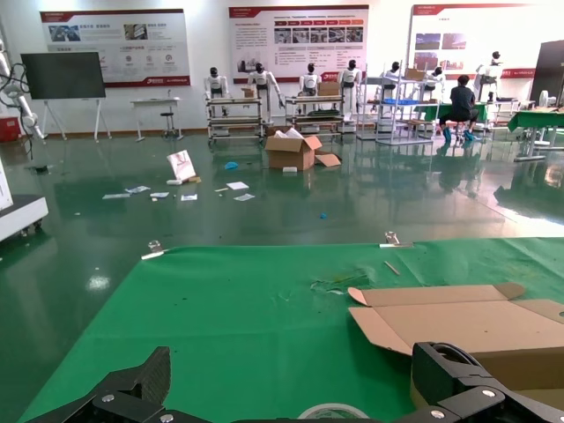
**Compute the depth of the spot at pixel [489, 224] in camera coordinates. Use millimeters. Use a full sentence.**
The spot at pixel [489, 224] appears at a camera distance of 2728 millimeters.

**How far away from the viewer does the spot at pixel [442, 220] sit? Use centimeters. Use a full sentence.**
In this image, the depth of the spot at pixel [442, 220] is roughly 280.8 centimeters.

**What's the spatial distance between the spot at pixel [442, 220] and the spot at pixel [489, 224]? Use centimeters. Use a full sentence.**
Going straight from the spot at pixel [442, 220] to the spot at pixel [489, 224] covers 34.9 centimeters.

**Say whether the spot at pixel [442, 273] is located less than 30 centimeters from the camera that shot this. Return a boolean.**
False

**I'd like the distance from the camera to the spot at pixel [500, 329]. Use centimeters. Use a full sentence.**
Relative to the camera, the spot at pixel [500, 329] sits at a depth of 47.7 centimeters.

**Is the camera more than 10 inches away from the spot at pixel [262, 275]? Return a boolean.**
True

